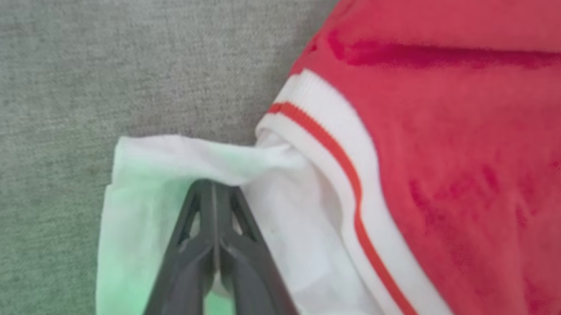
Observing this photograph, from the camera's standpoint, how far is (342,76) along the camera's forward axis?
11.3 centimetres

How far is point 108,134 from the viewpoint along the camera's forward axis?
0.331ft

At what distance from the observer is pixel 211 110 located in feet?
0.36

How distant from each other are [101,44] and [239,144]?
0.178 feet

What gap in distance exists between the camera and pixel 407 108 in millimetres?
120

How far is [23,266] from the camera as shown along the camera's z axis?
0.309 ft

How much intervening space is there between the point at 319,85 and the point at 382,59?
0.02 meters

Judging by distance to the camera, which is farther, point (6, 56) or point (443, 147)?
point (443, 147)

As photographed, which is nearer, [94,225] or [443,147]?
[94,225]

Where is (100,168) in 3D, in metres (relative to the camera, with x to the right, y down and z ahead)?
(-0.054, 0.004, 0.100)

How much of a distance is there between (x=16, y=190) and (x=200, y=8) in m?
0.08

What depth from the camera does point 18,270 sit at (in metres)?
0.09

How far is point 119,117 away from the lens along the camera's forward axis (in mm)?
102

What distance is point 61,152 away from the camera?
9.7cm

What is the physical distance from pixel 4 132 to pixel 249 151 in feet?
0.24

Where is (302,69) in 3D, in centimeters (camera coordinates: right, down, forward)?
(0.7, -2.8, 11.3)

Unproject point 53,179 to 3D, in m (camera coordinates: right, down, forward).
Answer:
(-0.068, 0.007, 0.096)

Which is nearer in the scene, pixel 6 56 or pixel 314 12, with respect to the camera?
pixel 6 56

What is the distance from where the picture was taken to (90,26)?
0.326 ft

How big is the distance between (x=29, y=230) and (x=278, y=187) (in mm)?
75

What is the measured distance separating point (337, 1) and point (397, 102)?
4.0cm
